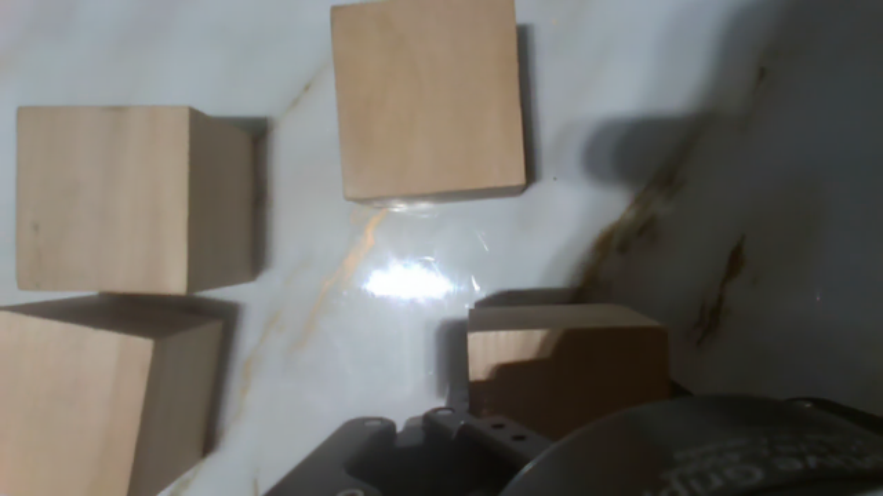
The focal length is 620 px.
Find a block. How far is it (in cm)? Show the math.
Location: (135, 199)
Edge pixels: (135, 106), (135, 292)
Apparent span = 292 − 106 = 186 px
Actual span ≈ 6.0 cm
Depth = focal length × actual span ÷ apparent span = 620 × 6.0 ÷ 186 = 20.0 cm
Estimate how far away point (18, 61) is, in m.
0.262
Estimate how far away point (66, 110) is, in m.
0.202
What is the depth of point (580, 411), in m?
0.175
